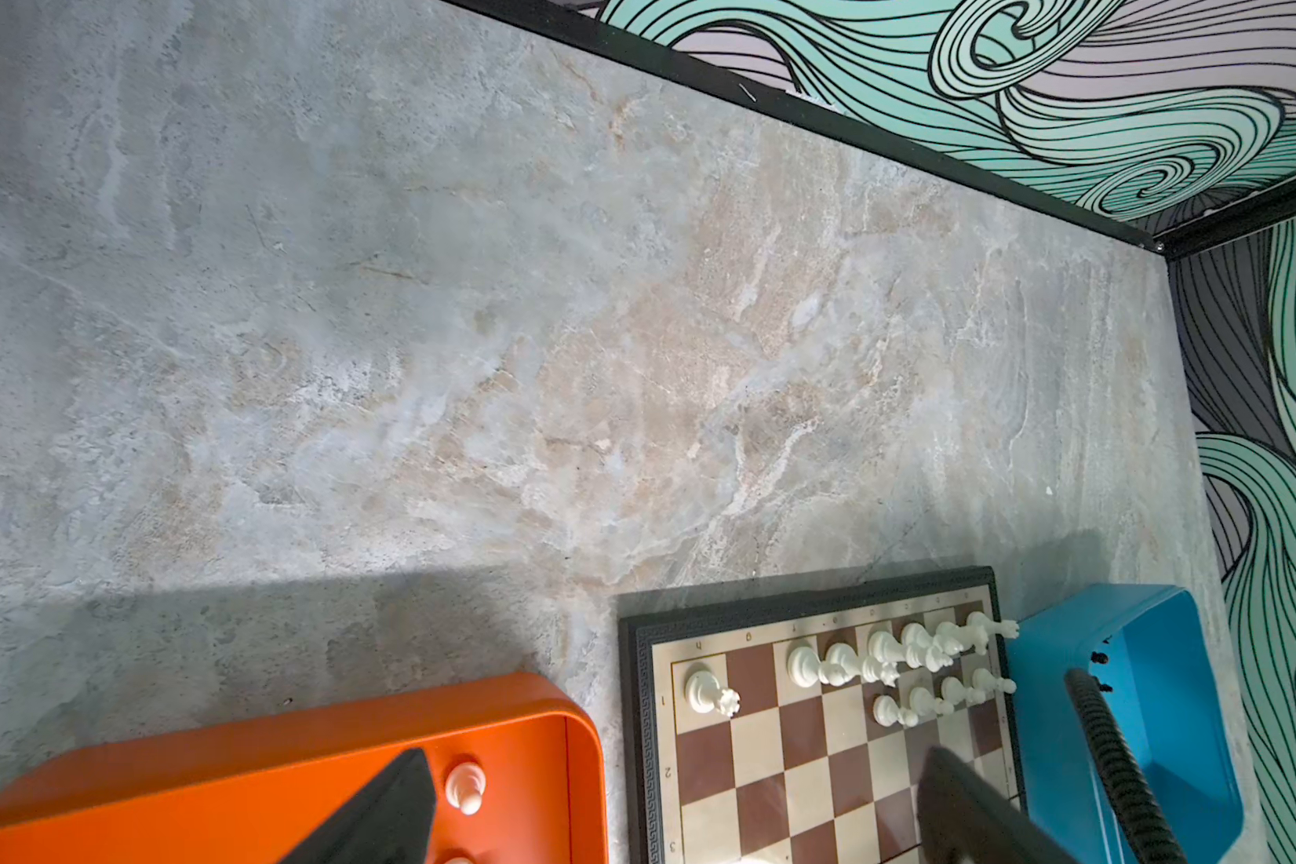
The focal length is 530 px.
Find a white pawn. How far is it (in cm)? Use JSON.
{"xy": [709, 698], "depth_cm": 25.3}
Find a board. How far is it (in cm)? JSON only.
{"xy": [788, 786], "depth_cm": 28.1}
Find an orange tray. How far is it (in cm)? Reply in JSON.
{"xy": [133, 833], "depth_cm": 17.8}
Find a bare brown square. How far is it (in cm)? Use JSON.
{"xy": [704, 747], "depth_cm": 26.2}
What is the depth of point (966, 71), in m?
0.405
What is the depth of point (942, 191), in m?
0.442
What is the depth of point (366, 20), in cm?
24.9
